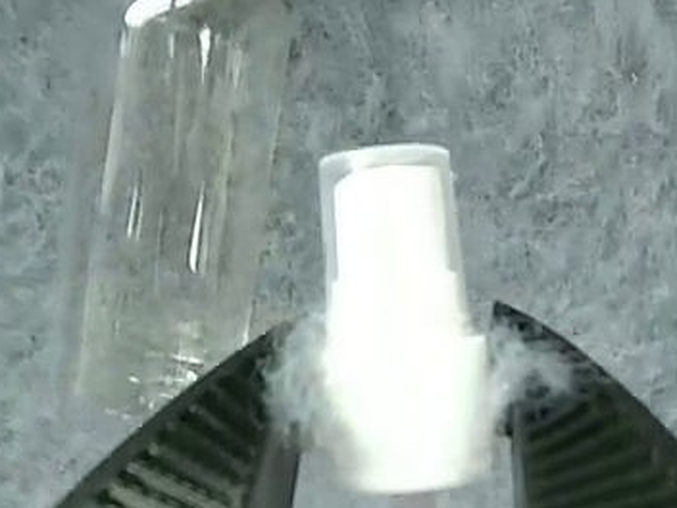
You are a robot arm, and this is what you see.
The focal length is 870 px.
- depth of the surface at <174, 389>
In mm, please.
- 220 mm
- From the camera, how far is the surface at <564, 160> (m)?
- 0.191 m
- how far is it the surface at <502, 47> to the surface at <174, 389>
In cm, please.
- 11.5 cm
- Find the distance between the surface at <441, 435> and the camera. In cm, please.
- 10.2 cm
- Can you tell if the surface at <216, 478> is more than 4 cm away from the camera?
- yep
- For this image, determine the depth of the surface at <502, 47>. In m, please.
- 0.188 m
